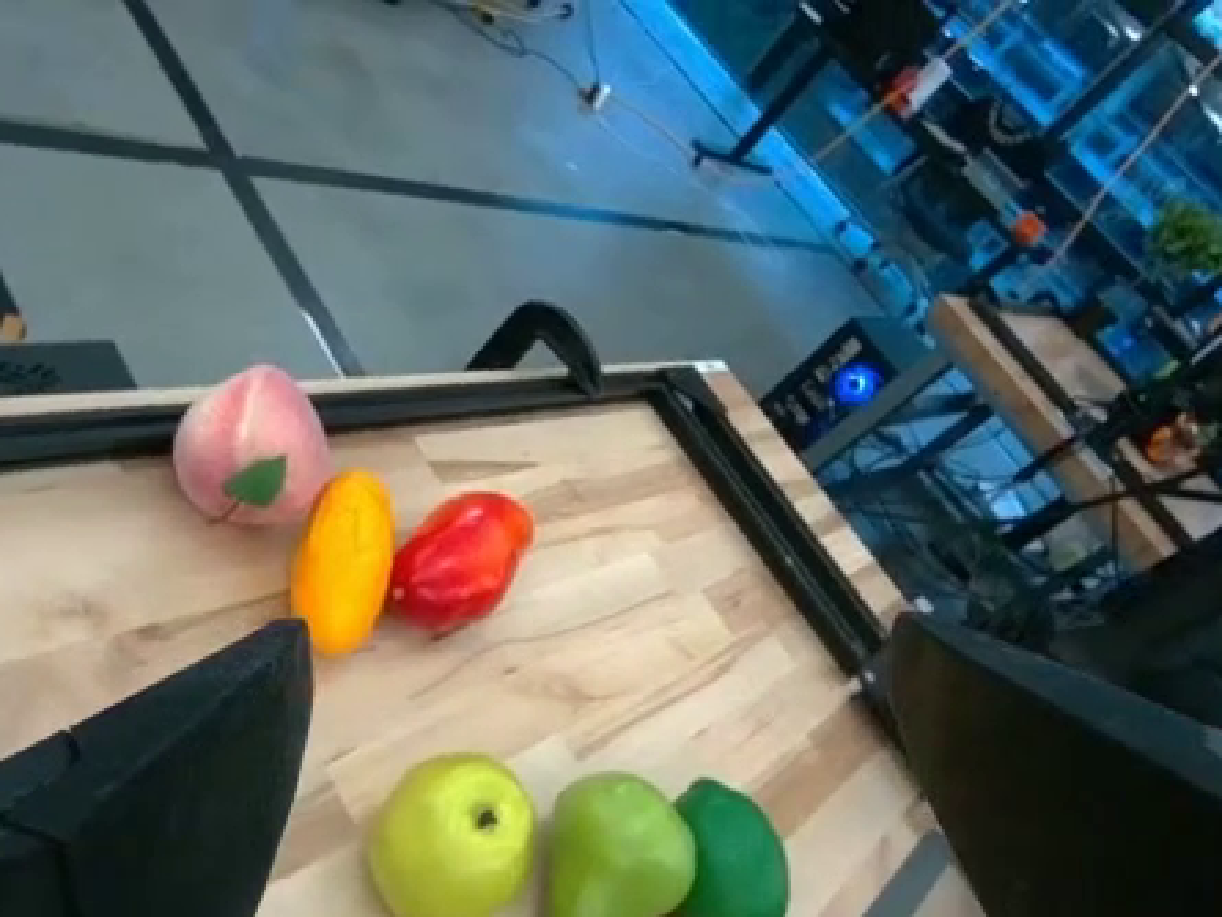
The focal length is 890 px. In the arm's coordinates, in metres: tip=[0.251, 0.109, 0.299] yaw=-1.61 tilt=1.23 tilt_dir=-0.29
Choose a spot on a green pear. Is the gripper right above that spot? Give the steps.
Green pear: at (616, 827)
Where the gripper would land: below the image
Offset right in the image ≈ 0.216 m
Offset up in the image ≈ 0.135 m
Image right, in the arm's axes = (cos(yaw), sin(yaw)) = (cos(-1.61), sin(-1.61)) = (-0.039, -0.999)
Image up, in the arm's axes = (-sin(yaw), cos(yaw)) = (0.999, -0.039)
Move = offset right · image right + offset up · image up = 0.216 · (-0.039, -0.999) + 0.135 · (0.999, -0.039) = (0.126, -0.221) m
Goal = tip + move = (0.251, 0.109) + (0.126, -0.221) = (0.377, -0.112) m
Distance to move = √(0.126² + (-0.221)²) = 0.254 m
Lined up (within 0.02 m)? 0.254 ≥ 0.02, so no
